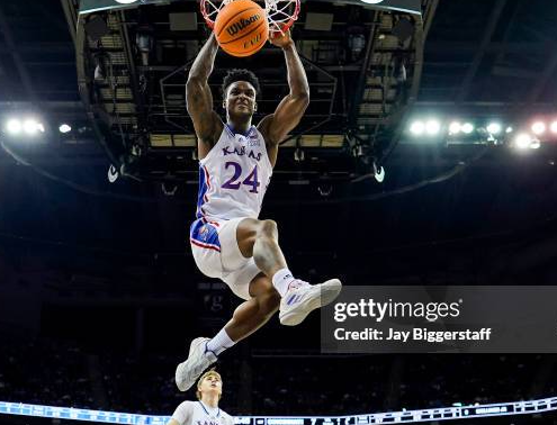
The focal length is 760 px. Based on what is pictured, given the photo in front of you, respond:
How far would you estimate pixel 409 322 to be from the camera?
31186mm

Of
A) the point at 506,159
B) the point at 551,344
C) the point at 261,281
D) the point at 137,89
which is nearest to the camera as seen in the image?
the point at 261,281

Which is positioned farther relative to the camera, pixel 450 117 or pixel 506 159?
pixel 506 159

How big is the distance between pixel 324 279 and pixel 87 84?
21244 millimetres

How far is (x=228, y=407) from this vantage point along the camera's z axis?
3179cm

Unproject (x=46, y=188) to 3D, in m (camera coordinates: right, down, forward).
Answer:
(-8.71, -0.91, 28.47)

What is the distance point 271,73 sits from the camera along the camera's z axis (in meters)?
13.8

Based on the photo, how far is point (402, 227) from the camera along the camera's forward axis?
3165 centimetres

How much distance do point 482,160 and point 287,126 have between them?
16.6 metres

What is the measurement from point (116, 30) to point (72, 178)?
1364cm

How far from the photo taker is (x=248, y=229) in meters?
5.01

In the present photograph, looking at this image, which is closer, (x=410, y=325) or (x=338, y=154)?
(x=338, y=154)

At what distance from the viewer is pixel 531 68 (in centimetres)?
1792

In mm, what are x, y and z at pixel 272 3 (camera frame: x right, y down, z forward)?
(-44, -1606, 5910)

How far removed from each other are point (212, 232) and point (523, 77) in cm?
1476

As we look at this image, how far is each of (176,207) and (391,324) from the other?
1005 cm

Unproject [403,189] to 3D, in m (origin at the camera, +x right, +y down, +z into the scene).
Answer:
(3.19, -0.59, 19.61)

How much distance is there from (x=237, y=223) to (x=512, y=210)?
2625cm

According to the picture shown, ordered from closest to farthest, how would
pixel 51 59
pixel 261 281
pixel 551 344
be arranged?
pixel 261 281 < pixel 51 59 < pixel 551 344

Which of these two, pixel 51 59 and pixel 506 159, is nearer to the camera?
pixel 51 59

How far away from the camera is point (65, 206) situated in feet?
99.5

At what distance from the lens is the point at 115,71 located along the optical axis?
14145 millimetres

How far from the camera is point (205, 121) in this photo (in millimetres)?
5569
